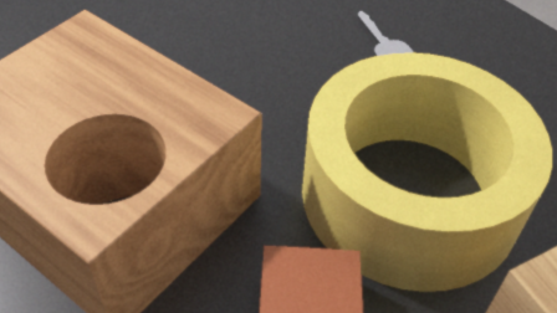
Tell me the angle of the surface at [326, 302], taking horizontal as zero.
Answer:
0°
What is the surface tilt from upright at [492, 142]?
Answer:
0°
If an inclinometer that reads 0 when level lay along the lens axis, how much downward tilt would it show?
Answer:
49°
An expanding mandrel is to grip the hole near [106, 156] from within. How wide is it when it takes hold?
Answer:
4.9 centimeters
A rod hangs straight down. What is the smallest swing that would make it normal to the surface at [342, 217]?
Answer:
90°
